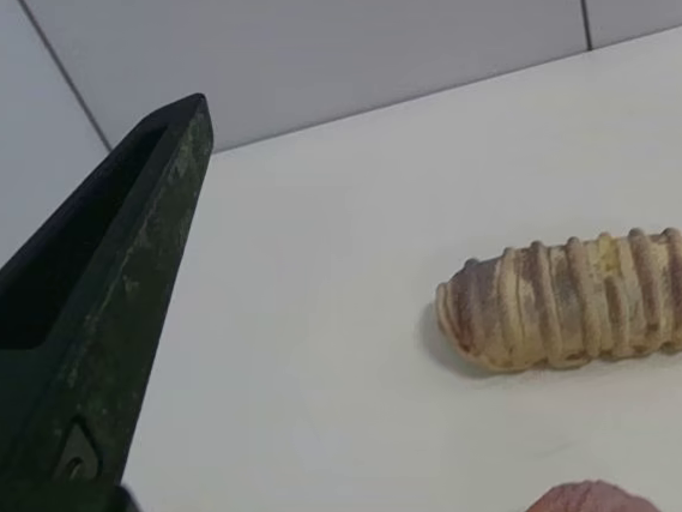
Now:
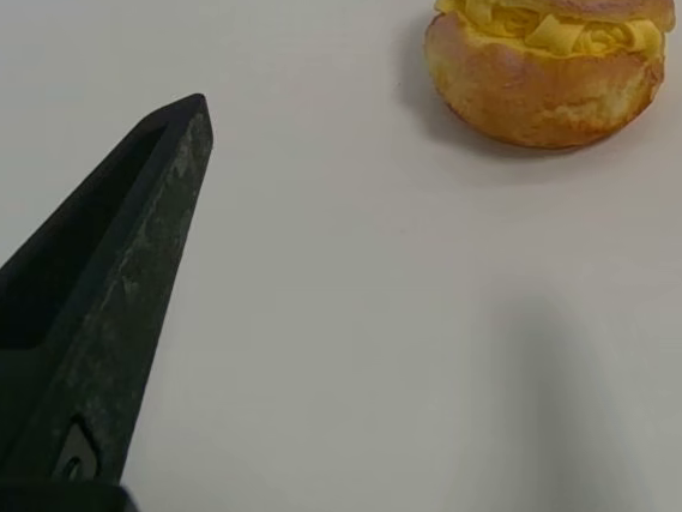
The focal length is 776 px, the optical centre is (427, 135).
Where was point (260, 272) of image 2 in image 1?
out of view
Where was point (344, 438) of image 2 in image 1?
out of view
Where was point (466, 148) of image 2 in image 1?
out of view
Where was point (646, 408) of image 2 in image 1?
out of view
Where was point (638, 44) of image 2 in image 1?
out of view
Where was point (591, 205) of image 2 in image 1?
out of view
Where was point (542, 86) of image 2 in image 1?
out of view
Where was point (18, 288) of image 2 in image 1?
on the gripper
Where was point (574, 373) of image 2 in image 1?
out of view
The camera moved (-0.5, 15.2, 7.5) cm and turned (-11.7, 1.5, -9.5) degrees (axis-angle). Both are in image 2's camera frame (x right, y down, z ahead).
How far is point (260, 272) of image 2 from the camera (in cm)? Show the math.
Match in image 1: out of view, so can't triangulate
Estimated depth ≈ 21.5 cm
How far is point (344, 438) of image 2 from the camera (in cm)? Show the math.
Match in image 1: out of view, so can't triangulate
Estimated depth ≈ 17.9 cm
